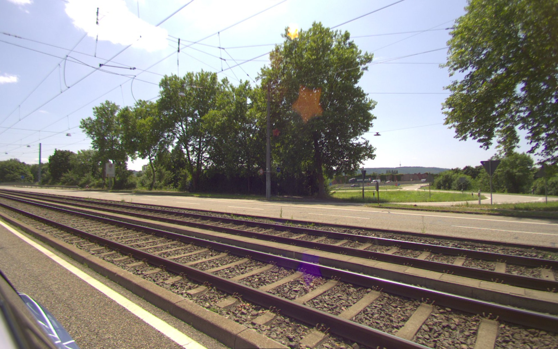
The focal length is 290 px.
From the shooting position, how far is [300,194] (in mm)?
35928

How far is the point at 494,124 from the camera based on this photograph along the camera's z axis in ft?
54.9

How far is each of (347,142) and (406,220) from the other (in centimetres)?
1929

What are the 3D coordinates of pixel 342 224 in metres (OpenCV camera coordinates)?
(2.51, 1.82, 10.74)

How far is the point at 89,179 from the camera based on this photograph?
68311 millimetres

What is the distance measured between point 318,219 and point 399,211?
6.92m

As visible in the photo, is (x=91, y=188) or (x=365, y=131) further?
(x=91, y=188)

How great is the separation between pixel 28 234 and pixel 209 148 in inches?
1566

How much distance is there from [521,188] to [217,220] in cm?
6899

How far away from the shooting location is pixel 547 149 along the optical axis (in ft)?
61.2

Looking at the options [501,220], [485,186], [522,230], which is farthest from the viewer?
[485,186]

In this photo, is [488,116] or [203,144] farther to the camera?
[203,144]

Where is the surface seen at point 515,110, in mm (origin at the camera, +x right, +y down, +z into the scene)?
(15312, -3898, 18472)

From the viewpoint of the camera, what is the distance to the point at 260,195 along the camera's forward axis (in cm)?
3913

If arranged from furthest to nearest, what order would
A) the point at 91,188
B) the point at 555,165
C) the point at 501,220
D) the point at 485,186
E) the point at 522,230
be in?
1. the point at 485,186
2. the point at 91,188
3. the point at 555,165
4. the point at 501,220
5. the point at 522,230

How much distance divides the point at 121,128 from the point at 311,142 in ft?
122

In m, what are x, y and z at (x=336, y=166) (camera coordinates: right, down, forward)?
(6.73, -0.73, 31.61)

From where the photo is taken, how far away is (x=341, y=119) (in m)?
28.2

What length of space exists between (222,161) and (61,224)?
98.2 ft

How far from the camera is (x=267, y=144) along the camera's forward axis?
35659 mm

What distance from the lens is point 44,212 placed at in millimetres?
15842

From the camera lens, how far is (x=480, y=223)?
11.6m

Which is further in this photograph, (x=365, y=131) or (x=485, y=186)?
(x=485, y=186)
